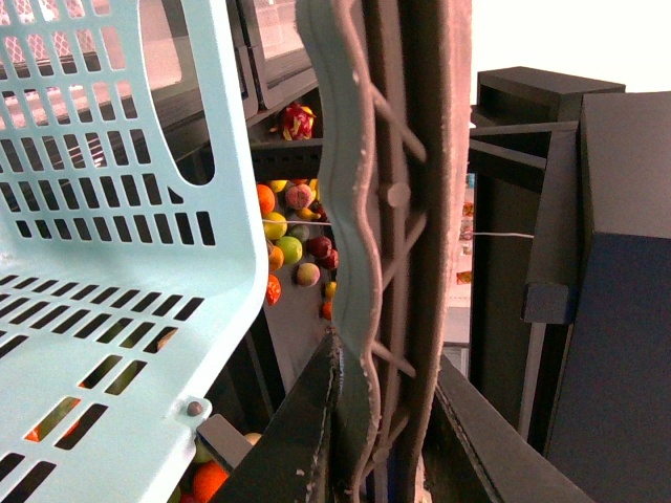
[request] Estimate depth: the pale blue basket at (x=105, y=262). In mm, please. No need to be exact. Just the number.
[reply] 297
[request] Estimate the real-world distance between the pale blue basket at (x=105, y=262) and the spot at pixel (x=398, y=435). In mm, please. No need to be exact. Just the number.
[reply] 285
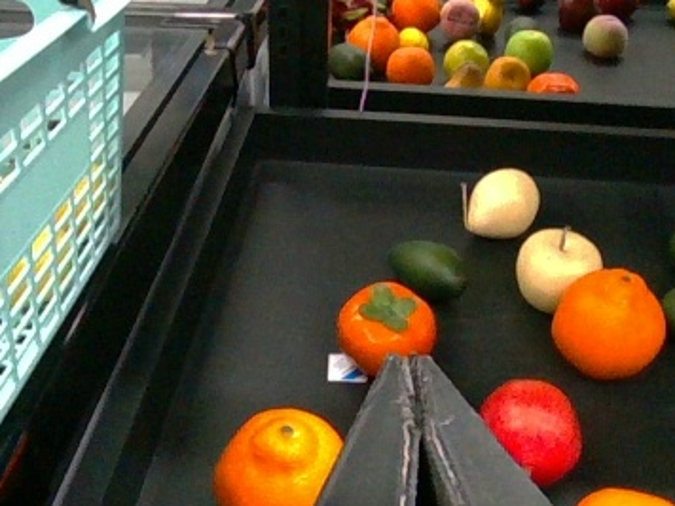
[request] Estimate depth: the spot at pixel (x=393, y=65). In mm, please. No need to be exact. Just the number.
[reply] 1187
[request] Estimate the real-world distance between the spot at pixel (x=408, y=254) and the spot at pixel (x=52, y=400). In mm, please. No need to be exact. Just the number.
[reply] 404
